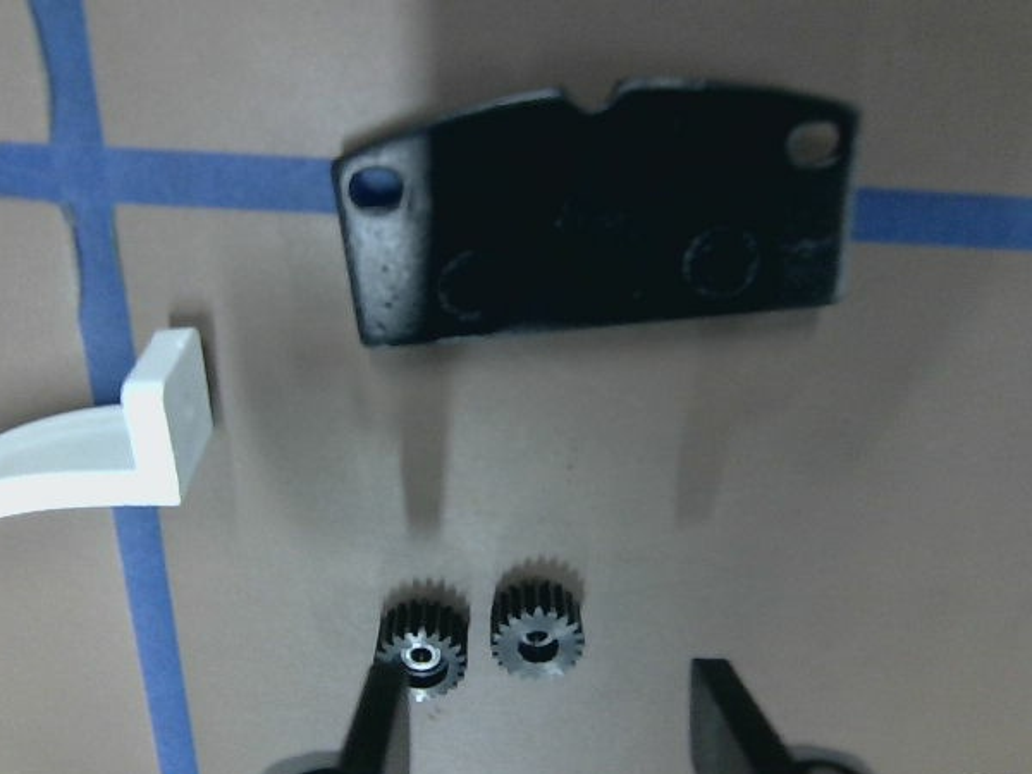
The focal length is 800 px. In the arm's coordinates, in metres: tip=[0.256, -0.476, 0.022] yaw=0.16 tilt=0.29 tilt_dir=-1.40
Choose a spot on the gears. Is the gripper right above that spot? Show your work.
Gears: at (537, 626)
Where the gripper would land: (540, 628)
Gap right in the picture ≈ -0.001 m
Gap up in the picture ≈ 0.000 m
Picture right, in the arm's axes = (cos(yaw), sin(yaw)) = (cos(0.16), sin(0.16)) = (0.987, 0.159)
Picture up, in the arm's axes = (-sin(yaw), cos(yaw)) = (-0.159, 0.987)
Move = gap right × picture right + gap up × picture up = -0.001 × (0.987, 0.159) + 0.000 × (-0.159, 0.987) = (-0.001, 0.000) m
New position = tip + move = (0.256, -0.476) + (-0.001, 0.000) = (0.255, -0.476) m
Distance to move = √((-0.001)² + 0.000²) = 0.001 m
Lined up (within 0.02 m)? 0.001 < 0.02, so yes
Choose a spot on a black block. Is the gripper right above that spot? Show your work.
Black block: at (601, 215)
Where the gripper would land: (540, 628)
Gap right in the picture ≈ 0.010 m
Gap up in the picture ≈ 0.094 m
Picture right, in the arm's axes = (cos(yaw), sin(yaw)) = (cos(0.16), sin(0.16)) = (0.987, 0.159)
Picture up, in the arm's axes = (-sin(yaw), cos(yaw)) = (-0.159, 0.987)
Move = gap right × picture right + gap up × picture up = 0.010 × (0.987, 0.159) + 0.094 × (-0.159, 0.987) = (-0.005, 0.094) m
New position = tip + move = (0.256, -0.476) + (-0.005, 0.094) = (0.251, -0.382) m
Distance to move = √((-0.005)² + 0.094²) = 0.094 m
Lined up (within 0.02 m)? 0.094 ≥ 0.02, so no
